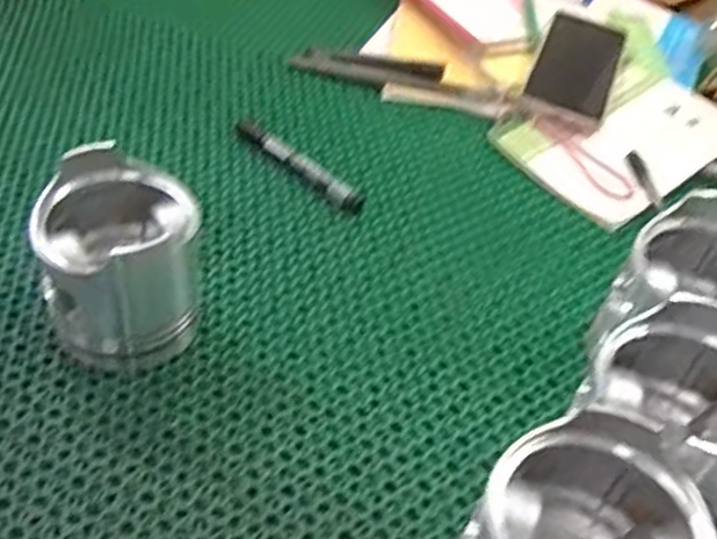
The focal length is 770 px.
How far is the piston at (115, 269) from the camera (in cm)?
51.4
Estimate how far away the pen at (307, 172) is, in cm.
65.7
